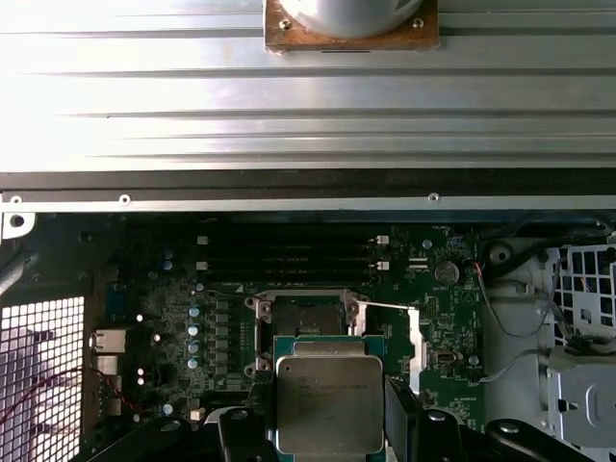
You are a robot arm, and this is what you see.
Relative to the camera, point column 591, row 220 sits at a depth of 29.1 centimeters.
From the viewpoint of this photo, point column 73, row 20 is 35.8 centimeters away.
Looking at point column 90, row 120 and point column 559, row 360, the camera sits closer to point column 559, row 360.
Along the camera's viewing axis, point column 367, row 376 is 14.4 centimeters out.
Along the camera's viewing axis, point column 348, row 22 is 32.7 centimeters out.
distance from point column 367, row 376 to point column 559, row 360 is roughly 17.1 centimeters
